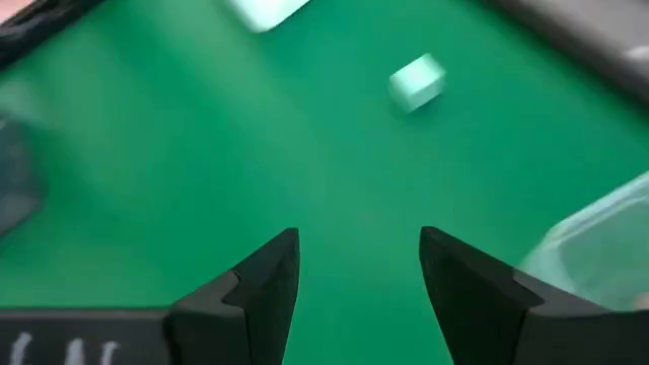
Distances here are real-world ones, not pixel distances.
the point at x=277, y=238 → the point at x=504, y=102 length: 28 cm
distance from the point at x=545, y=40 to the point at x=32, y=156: 59 cm
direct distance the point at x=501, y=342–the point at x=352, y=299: 21 cm
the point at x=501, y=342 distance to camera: 6 cm
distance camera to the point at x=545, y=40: 30 cm
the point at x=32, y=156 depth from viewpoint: 40 cm
